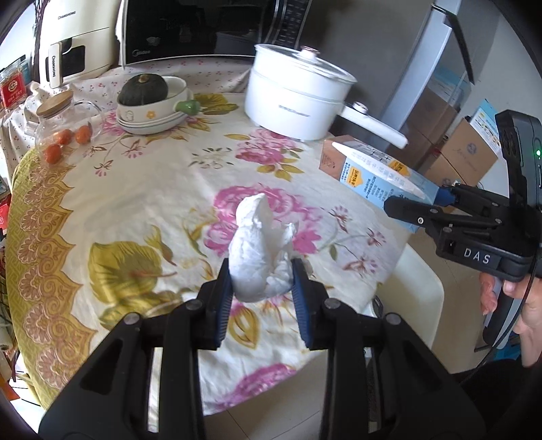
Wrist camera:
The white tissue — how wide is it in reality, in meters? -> Around 0.036 meters, I'd say.
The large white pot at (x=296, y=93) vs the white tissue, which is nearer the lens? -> The nearer one is the white tissue.
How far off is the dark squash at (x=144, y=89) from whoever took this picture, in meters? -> It's roughly 0.281 meters from the lens.
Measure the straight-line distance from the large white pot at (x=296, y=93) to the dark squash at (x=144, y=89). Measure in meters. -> 0.282 meters or so.
